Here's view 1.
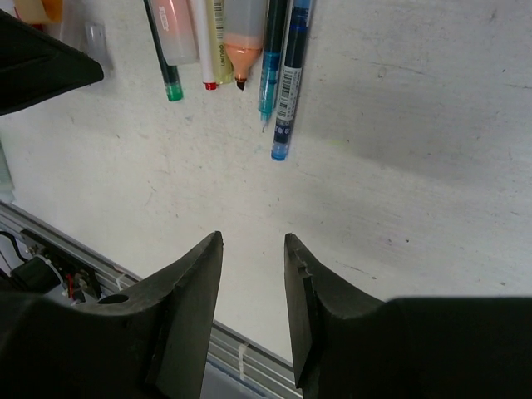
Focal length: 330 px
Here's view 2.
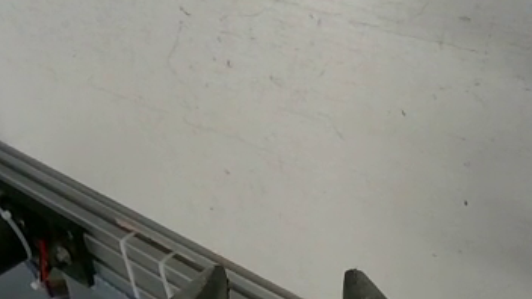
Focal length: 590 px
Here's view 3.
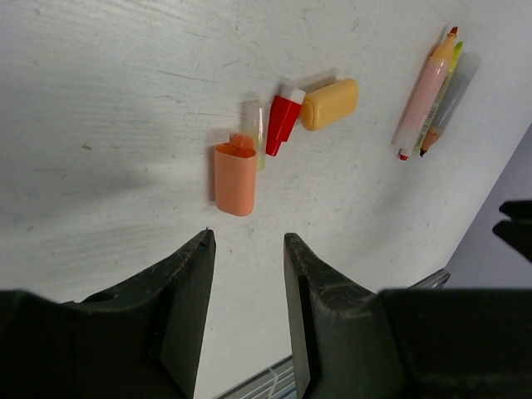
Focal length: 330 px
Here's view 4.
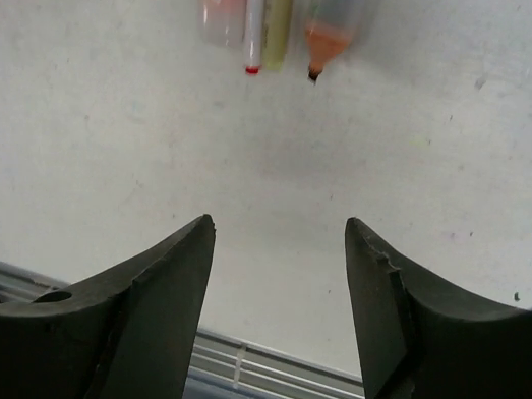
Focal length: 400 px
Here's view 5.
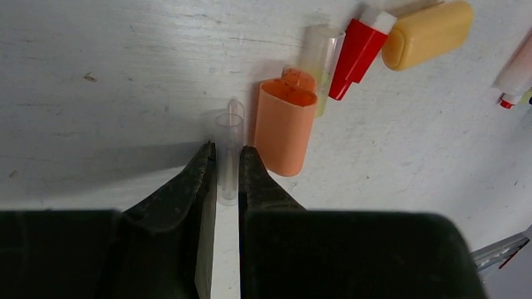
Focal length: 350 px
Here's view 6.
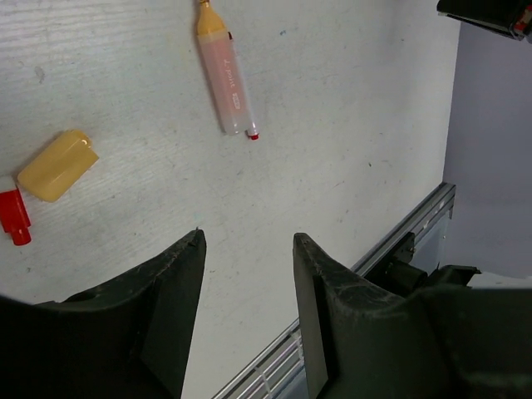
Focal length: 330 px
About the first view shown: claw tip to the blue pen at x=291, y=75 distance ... 3.6 inches
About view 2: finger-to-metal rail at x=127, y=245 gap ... 13.7 inches
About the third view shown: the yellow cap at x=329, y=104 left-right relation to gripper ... Right
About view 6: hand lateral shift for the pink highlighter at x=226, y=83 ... 0.8 inches left
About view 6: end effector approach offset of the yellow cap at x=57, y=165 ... 2.0 inches
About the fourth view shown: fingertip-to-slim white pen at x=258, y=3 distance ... 4.2 inches
